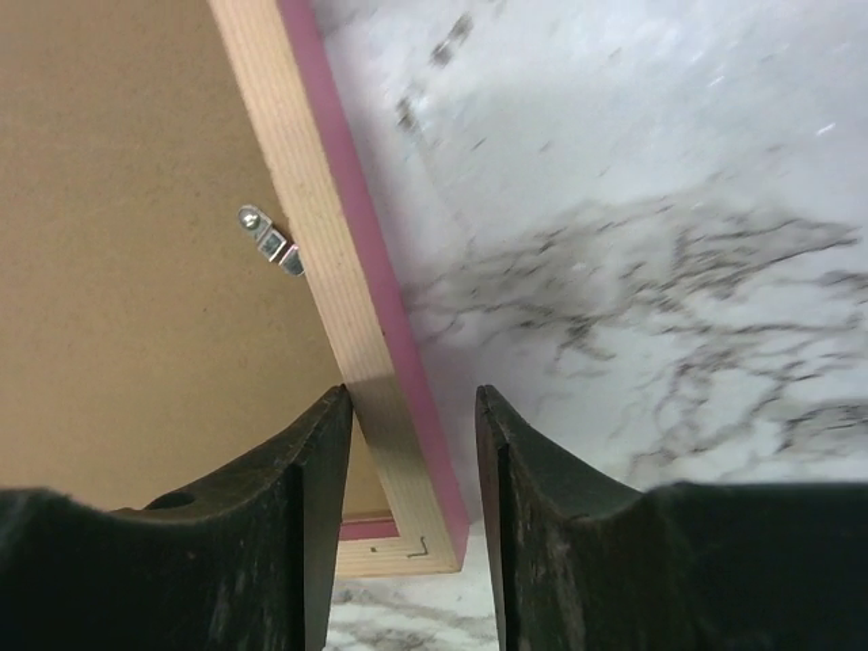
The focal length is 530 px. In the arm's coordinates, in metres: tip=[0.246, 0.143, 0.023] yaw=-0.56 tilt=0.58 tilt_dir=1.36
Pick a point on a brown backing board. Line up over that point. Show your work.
Brown backing board: at (160, 349)
Where the gripper would land: (417, 398)
Error right in the image ≈ -0.084 m
Error up in the image ≈ 0.009 m
Image right, in the arm's axes = (cos(yaw), sin(yaw)) = (cos(-0.56), sin(-0.56)) = (0.847, -0.531)
Image up, in the arm's axes = (-sin(yaw), cos(yaw)) = (0.531, 0.847)
Move = error right * image right + error up * image up = -0.084 * (0.847, -0.531) + 0.009 * (0.531, 0.847) = (-0.066, 0.052) m
New position = tip + move = (0.246, 0.143) + (-0.066, 0.052) = (0.180, 0.195) m
Distance to move = sqrt((-0.066)^2 + 0.052^2) = 0.084 m
Lined up already (within 0.02 m)? 0.084 >= 0.02, so no
